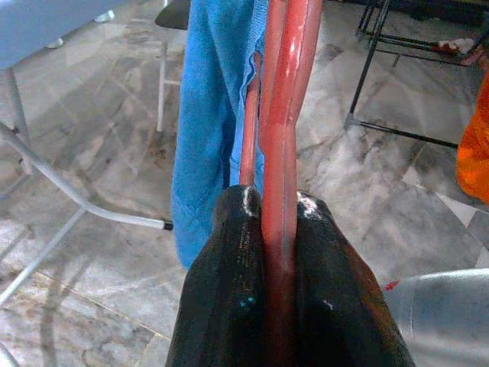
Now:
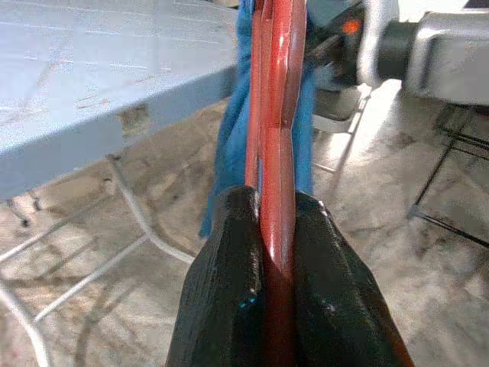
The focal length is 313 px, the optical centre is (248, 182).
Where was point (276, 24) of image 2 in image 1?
moved
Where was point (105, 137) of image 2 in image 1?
out of view
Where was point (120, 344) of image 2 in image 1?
[88, 321]
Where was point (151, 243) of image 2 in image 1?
[92, 215]
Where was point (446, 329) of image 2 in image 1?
[391, 220]
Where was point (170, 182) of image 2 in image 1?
[97, 146]
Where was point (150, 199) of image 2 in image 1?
[81, 170]
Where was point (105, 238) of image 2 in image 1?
[40, 223]
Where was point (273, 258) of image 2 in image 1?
on the gripper
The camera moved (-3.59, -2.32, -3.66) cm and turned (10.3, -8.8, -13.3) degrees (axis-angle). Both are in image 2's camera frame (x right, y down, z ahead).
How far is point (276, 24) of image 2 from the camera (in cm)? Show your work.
In image 1: it moved, so can't triangulate
Depth by eye: about 7.9 cm
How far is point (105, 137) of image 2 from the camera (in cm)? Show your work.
In image 1: out of view, so can't triangulate
Depth by eye: about 27.5 cm
